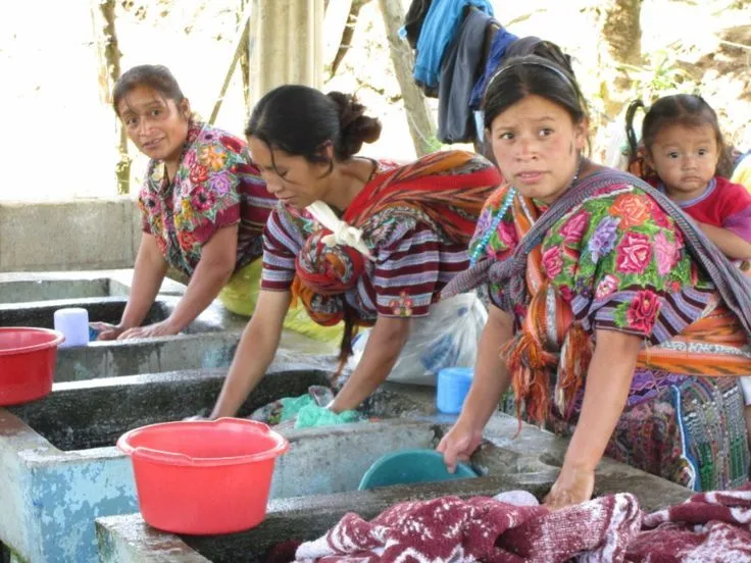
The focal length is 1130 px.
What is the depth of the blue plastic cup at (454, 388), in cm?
376.0
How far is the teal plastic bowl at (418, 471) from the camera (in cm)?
331.1
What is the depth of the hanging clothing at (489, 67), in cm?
537.9
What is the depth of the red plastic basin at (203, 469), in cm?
248.8
